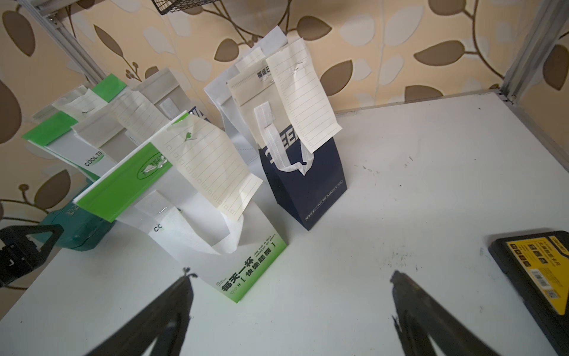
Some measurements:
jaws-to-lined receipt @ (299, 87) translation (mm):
12 to the right, 64 up, 247 forward
